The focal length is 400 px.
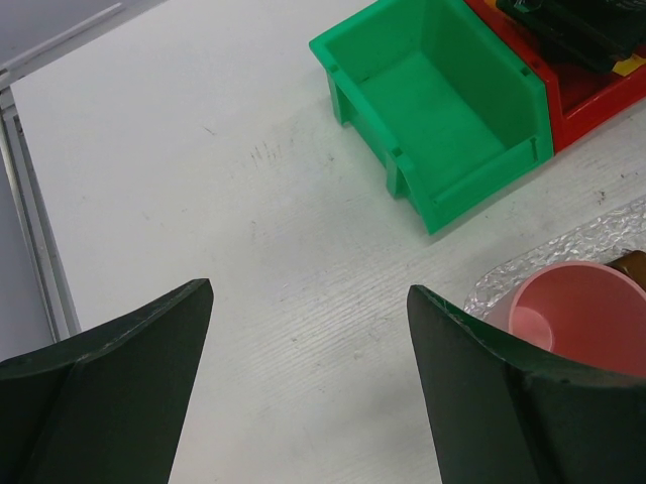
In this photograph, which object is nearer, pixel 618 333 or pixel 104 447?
pixel 104 447

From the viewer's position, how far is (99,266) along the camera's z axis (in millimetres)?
387

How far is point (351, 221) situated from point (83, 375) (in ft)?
0.987

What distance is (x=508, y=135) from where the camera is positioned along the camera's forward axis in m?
0.338

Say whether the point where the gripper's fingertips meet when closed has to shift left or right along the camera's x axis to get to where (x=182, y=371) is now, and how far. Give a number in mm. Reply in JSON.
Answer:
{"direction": "left", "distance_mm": 38}

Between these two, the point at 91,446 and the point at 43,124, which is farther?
the point at 43,124

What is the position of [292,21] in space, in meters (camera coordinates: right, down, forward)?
(-0.031, -0.244, 0.426)

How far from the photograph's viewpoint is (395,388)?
0.319m

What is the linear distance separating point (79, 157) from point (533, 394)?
48.2cm

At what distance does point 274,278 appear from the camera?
358 mm

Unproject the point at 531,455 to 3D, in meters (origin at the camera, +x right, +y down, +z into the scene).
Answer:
(0.034, 0.033, 0.063)

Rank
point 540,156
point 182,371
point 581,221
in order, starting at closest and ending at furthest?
point 182,371 → point 540,156 → point 581,221

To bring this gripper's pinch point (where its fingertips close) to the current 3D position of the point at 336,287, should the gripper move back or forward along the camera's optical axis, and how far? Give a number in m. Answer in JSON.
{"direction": "forward", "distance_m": 0.198}

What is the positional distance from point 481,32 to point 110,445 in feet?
1.127

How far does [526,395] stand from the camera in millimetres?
63

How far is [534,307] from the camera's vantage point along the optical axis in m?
0.301

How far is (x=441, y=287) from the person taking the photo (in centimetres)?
33.4

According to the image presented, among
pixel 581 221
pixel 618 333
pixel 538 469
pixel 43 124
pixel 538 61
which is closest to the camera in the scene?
pixel 538 469

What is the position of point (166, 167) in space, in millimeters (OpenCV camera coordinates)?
(-158, -80, 404)

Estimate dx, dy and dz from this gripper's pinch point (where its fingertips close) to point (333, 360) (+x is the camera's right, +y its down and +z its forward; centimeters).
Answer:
(1.6, 7.8, 18.3)

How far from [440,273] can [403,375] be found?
0.296 feet

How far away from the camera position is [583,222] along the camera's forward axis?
0.330 m

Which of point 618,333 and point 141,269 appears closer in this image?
point 618,333

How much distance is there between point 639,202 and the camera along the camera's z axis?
32.6 cm

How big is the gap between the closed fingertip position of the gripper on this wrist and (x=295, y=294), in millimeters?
204

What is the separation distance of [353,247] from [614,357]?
0.656ft

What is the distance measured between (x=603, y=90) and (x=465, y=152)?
110mm
